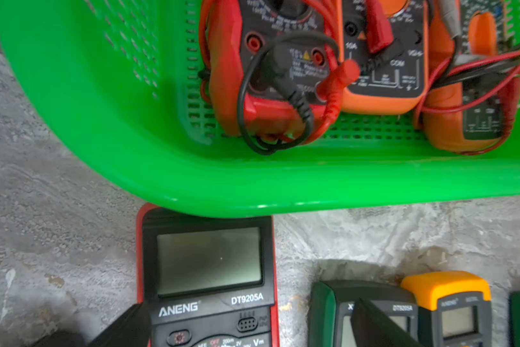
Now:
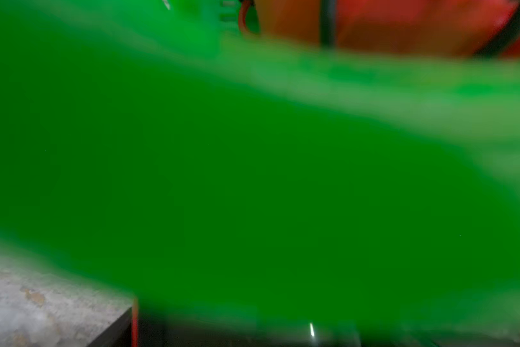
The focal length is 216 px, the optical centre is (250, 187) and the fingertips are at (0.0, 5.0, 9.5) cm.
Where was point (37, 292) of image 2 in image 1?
[57, 276]
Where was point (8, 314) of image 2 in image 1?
[35, 294]
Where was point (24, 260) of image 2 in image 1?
[47, 253]
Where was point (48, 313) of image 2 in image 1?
[66, 291]
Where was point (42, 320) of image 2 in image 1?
[62, 297]
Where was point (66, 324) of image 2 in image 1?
[80, 298]
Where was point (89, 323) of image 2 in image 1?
[98, 295]
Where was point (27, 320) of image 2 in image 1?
[50, 298]
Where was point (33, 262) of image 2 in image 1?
[54, 254]
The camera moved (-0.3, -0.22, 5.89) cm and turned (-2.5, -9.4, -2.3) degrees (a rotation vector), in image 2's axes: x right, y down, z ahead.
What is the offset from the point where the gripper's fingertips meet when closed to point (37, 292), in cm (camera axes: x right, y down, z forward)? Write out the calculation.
Match in image 1: (57, 276)
Lens distortion: small
Corrected for the turn = (57, 276) rotated by (2.5, 9.4, 2.3) degrees = (113, 249)
Parallax in x = 113 − 37 = 76 px
Pixels from centre = 113 − 250 = -137 px
Depth = (focal length × move right − pixels from centre × move ahead) ÷ parallax = (216 × (-0.3) − (-137) × 5.89) ÷ 76 = (-64.8 − (-806.93)) ÷ 76 = 742.13 ÷ 76 = 9.8 cm
Right of the camera ≈ -9.7 cm
Down from the camera ≈ 4.4 cm
From the fingertips = (right, down, depth) − fingertips = (-9.7, 4.4, 9.8) − (0.0, 5.0, 9.5) = (-9.7, -0.6, 0.3) cm
If I closed now, would that point be between the fingertips? no
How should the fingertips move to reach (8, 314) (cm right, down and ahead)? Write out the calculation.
Match in image 1: (35, 294)
Lens distortion: small
Corrected for the turn = (35, 294) rotated by (2.5, 9.4, 2.3) degrees = (96, 263)
Parallax in x = 96 − 8 = 88 px
Pixels from centre = 96 − 250 = -154 px
Depth = (focal length × move right − pixels from centre × move ahead) ÷ parallax = (216 × (-0.3) − (-154) × 5.89) ÷ 88 = (-64.8 − (-907.06)) ÷ 88 = 842.26 ÷ 88 = 9.6 cm
Right of the camera ≈ -10.8 cm
Down from the camera ≈ 5.3 cm
From the fingertips = (right, down, depth) − fingertips = (-10.8, 5.3, 9.6) − (0.0, 5.0, 9.5) = (-10.8, 0.3, 0.1) cm
If I closed now, would that point be between the fingertips? no
